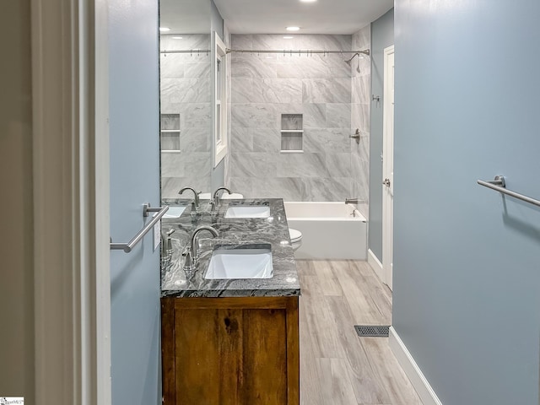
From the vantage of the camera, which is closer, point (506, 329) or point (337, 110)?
point (506, 329)

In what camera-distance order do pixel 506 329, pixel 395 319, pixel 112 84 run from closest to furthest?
pixel 112 84
pixel 506 329
pixel 395 319

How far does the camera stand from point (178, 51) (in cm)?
254

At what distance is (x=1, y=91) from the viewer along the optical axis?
90 centimetres

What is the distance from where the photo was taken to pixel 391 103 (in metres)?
4.77

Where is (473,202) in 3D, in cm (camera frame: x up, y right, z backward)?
(0, 77, -210)

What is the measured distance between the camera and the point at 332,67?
6191 millimetres

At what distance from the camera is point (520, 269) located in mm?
1751

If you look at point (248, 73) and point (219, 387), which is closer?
point (219, 387)

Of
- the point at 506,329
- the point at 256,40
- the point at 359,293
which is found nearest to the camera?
the point at 506,329

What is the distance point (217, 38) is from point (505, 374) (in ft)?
11.3

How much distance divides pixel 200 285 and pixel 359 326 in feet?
6.50

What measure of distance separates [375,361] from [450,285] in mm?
1046

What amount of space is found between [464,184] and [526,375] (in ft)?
2.49

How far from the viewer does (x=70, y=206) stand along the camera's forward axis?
88 cm

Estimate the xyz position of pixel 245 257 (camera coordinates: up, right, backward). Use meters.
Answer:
(-0.27, -0.12, -2.71)

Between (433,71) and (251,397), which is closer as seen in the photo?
(251,397)

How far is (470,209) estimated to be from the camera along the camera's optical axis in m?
2.14

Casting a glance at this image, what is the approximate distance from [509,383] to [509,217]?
1.82 feet

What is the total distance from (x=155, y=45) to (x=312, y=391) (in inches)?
76.0

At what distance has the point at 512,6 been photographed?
1759 mm

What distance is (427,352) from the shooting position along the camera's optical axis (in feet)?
8.82

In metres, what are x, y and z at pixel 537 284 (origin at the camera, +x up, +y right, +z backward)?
(-0.24, 0.79, -1.66)
